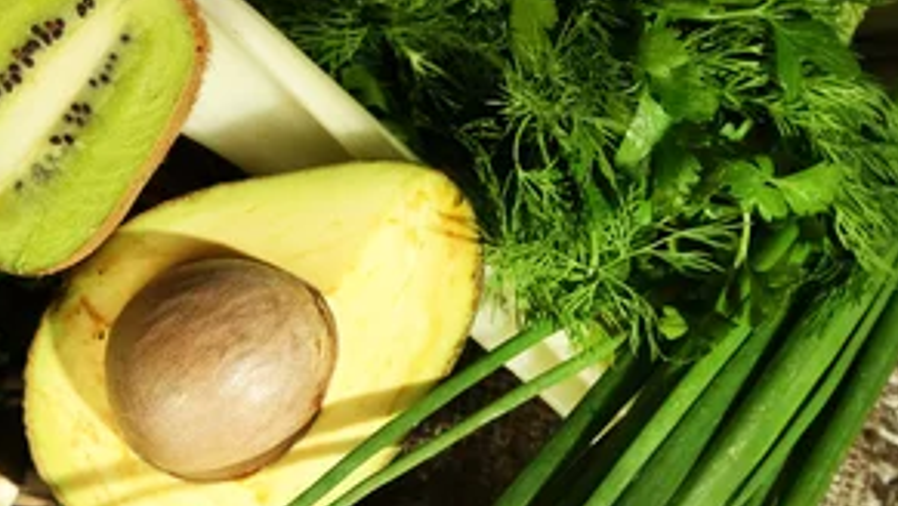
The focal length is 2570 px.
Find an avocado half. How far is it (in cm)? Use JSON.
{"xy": [294, 229], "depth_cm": 50.9}
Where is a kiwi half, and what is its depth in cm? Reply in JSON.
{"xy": [50, 97], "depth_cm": 48.9}
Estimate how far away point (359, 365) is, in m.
0.515
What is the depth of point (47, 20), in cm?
48.5
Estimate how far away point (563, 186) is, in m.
0.512
